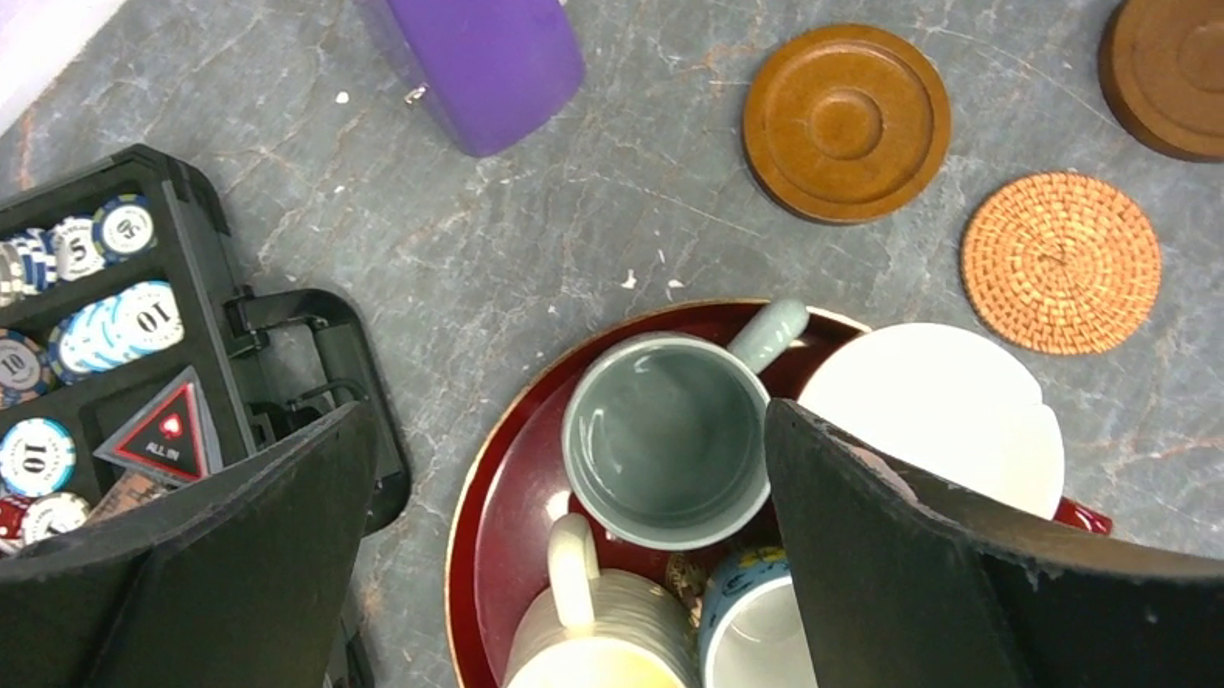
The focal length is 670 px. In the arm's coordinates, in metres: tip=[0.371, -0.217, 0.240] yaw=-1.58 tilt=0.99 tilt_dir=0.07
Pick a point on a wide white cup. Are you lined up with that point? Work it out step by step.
Wide white cup: at (605, 635)
Where the gripper would land if lowered vertically: (618, 405)
Gap right in the picture ≈ -0.003 m
Gap up in the picture ≈ -0.097 m
Picture right, in the arm's axes = (cos(yaw), sin(yaw)) = (cos(-1.58), sin(-1.58)) = (-0.009, -1.000)
Picture up, in the arm's axes = (-sin(yaw), cos(yaw)) = (1.000, -0.009)
Move = gap right × picture right + gap up × picture up = -0.003 × (-0.009, -1.000) + (-0.097) × (1.000, -0.009) = (-0.097, 0.004) m
Goal = tip + move = (0.371, -0.217) + (-0.097, 0.004) = (0.274, -0.213) m
Distance to move = √((-0.097)² + 0.004²) = 0.097 m
Lined up (within 0.02 m)? 0.097 ≥ 0.02, so no
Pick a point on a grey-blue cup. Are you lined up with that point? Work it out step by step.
Grey-blue cup: at (668, 403)
Where the gripper would land if lowered vertically: (618, 405)
Gap right in the picture ≈ 0.026 m
Gap up in the picture ≈ 0.001 m
Picture right, in the arm's axes = (cos(yaw), sin(yaw)) = (cos(-1.58), sin(-1.58)) = (-0.009, -1.000)
Picture up, in the arm's axes = (-sin(yaw), cos(yaw)) = (1.000, -0.009)
Move = gap right × picture right + gap up × picture up = 0.026 × (-0.009, -1.000) + 0.001 × (1.000, -0.009) = (0.001, -0.026) m
Goal = tip + move = (0.371, -0.217) + (0.001, -0.026) = (0.372, -0.243) m
Distance to move = √(0.001² + (-0.026)²) = 0.026 m
Lined up (within 0.02 m)? 0.026 ≥ 0.02, so no
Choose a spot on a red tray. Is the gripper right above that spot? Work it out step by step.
Red tray: at (518, 499)
Where the gripper would land if lowered vertically: (618, 405)
Gap right in the picture ≈ -0.057 m
Gap up in the picture ≈ -0.052 m
Picture right, in the arm's axes = (cos(yaw), sin(yaw)) = (cos(-1.58), sin(-1.58)) = (-0.009, -1.000)
Picture up, in the arm's axes = (-sin(yaw), cos(yaw)) = (1.000, -0.009)
Move = gap right × picture right + gap up × picture up = -0.057 × (-0.009, -1.000) + (-0.052) × (1.000, -0.009) = (-0.051, 0.057) m
Goal = tip + move = (0.371, -0.217) + (-0.051, 0.057) = (0.320, -0.160) m
Distance to move = √((-0.051)² + 0.057²) = 0.076 m
Lined up (within 0.02 m)? 0.076 ≥ 0.02, so no
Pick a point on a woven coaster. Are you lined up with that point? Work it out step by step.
Woven coaster: at (1061, 250)
Where the gripper would land if lowered vertically: (618, 405)
Gap right in the picture ≈ 0.235 m
Gap up in the picture ≈ 0.080 m
Picture right, in the arm's axes = (cos(yaw), sin(yaw)) = (cos(-1.58), sin(-1.58)) = (-0.009, -1.000)
Picture up, in the arm's axes = (-sin(yaw), cos(yaw)) = (1.000, -0.009)
Move = gap right × picture right + gap up × picture up = 0.235 × (-0.009, -1.000) + 0.080 × (1.000, -0.009) = (0.078, -0.236) m
Goal = tip + move = (0.371, -0.217) + (0.078, -0.236) = (0.449, -0.453) m
Distance to move = √(0.078² + (-0.236)²) = 0.249 m
Lined up (within 0.02 m)? 0.249 ≥ 0.02, so no
